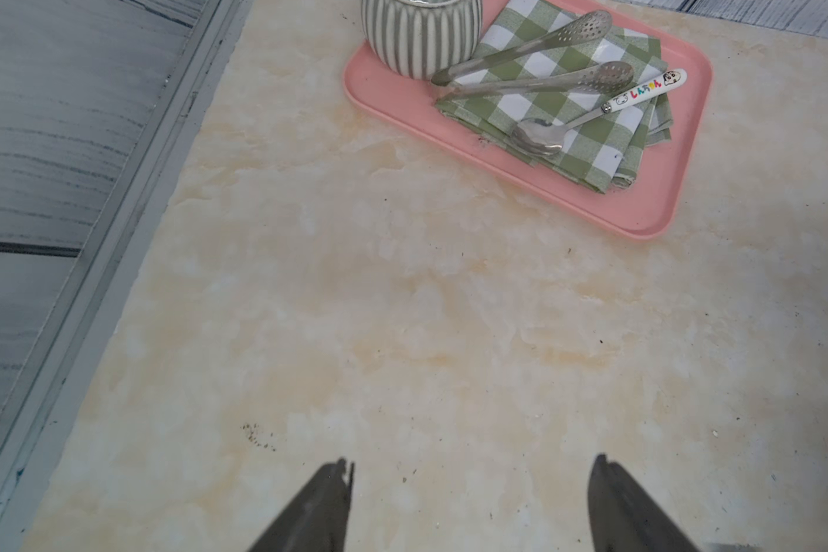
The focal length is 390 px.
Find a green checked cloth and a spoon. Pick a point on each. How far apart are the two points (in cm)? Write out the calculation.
Green checked cloth: pixel (604, 146), depth ≈ 33.3 cm
Spoon: pixel (589, 27), depth ≈ 36.4 cm
Difference across the image ≈ 11.1 cm
Depth difference = 36.4 − 33.3 = 3.1 cm
Straight-line distance = √(difference across the image² + depth difference²) = √(11.1² + 3.1²) = 11.5 cm
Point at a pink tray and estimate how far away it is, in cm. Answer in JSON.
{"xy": [635, 212], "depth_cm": 33.0}
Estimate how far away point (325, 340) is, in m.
0.279
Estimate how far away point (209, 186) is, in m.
0.313
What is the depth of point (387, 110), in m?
0.349
